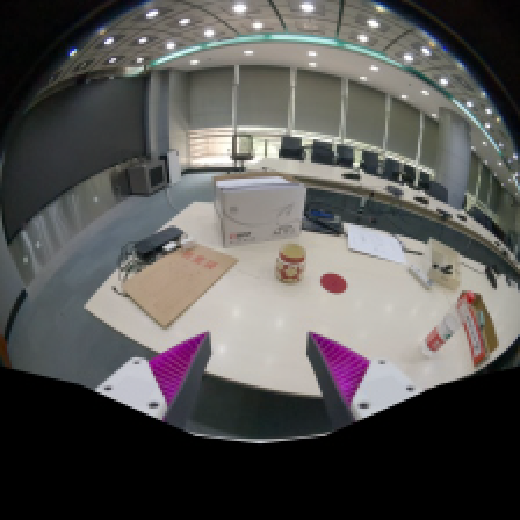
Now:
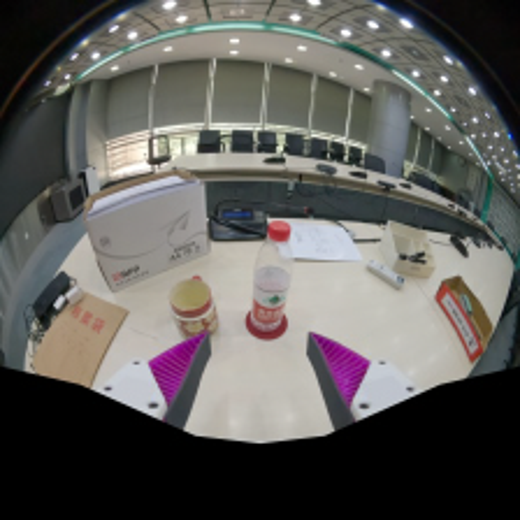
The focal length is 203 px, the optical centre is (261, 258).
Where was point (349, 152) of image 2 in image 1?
[419, 177]
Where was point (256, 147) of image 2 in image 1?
[335, 160]
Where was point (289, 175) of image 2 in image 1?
[362, 191]
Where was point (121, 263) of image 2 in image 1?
[240, 227]
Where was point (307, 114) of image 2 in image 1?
[382, 134]
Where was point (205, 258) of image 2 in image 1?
[296, 239]
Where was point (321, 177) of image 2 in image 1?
[389, 197]
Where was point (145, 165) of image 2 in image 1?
[227, 160]
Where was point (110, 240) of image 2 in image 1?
[237, 209]
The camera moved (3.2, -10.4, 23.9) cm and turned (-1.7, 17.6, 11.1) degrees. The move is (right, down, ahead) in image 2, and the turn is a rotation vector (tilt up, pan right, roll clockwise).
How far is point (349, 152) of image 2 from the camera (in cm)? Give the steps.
Match in image 1: (419, 177)
Lens distortion: too large to triangulate
Depth by eye ≈ 496.9 cm
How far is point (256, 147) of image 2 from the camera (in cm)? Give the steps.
Match in image 1: (335, 160)
Lens distortion: too large to triangulate
Depth by eye ≈ 424.6 cm
